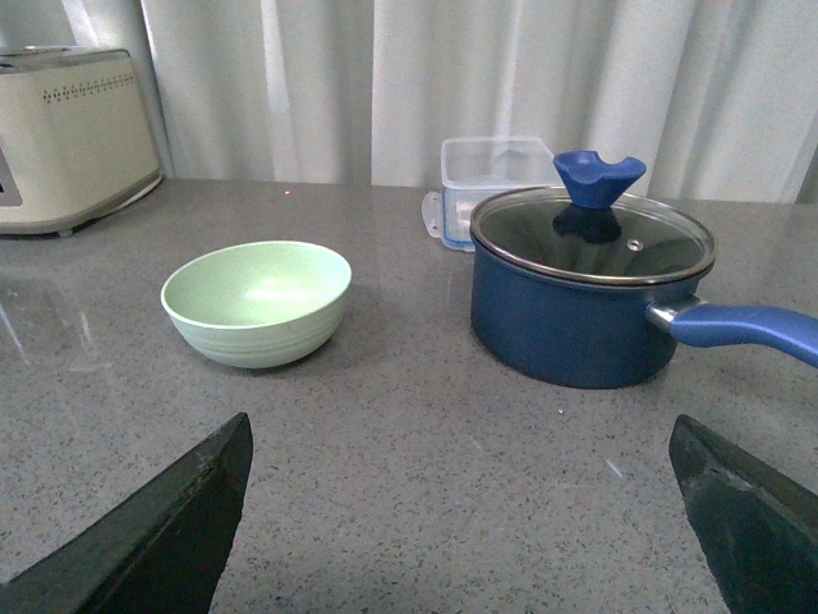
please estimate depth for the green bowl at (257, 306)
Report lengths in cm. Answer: Roughly 42 cm from the viewpoint.
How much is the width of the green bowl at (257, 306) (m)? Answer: It's about 0.12 m across.
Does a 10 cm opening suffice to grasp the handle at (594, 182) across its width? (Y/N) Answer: Y
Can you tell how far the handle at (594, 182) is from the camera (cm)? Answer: The depth is 32 cm.
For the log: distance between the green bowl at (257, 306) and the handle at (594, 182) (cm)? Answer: Roughly 27 cm.
